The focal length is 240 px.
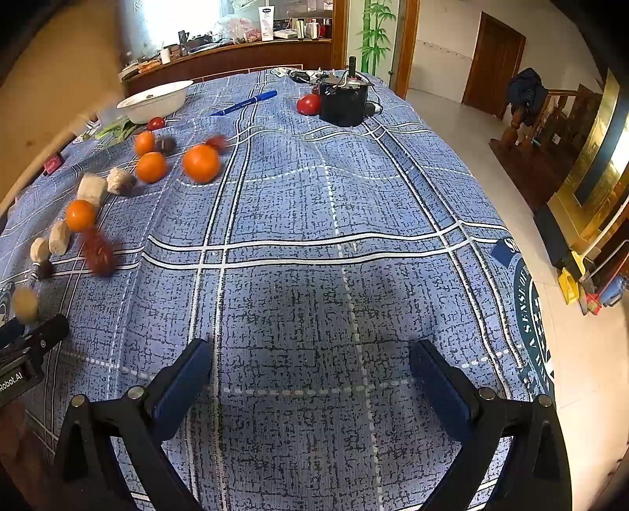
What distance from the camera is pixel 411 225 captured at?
5.94 inches

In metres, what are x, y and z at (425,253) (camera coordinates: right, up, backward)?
(0.070, 0.011, -0.134)

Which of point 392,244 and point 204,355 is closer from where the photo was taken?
point 204,355

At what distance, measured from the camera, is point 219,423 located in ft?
0.30

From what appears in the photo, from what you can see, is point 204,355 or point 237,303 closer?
point 204,355

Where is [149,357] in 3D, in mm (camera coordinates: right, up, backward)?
(-89, -48, -106)

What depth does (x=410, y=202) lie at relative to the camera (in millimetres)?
166

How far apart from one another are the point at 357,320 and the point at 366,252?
4.3 cm

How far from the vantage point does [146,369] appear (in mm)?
102

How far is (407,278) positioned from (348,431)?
8.5 centimetres

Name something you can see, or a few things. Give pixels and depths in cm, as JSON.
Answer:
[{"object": "worktop", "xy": [315, 220], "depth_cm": 15.7}]

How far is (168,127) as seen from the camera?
247 mm

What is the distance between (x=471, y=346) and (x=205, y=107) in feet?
1.44

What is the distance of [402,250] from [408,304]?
0.121 ft

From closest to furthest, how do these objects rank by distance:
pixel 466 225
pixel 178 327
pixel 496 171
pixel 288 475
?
pixel 288 475
pixel 178 327
pixel 466 225
pixel 496 171

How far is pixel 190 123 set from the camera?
248 mm

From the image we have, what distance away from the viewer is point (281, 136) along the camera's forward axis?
223mm

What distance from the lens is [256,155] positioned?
0.21 metres
